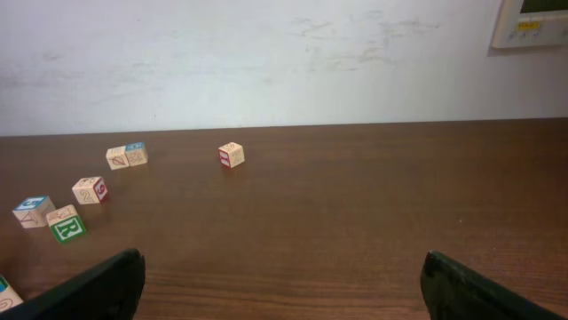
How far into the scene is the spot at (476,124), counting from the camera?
About 58.8 centimetres
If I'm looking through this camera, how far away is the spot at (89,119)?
About 67.3 centimetres
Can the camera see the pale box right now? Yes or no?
Yes
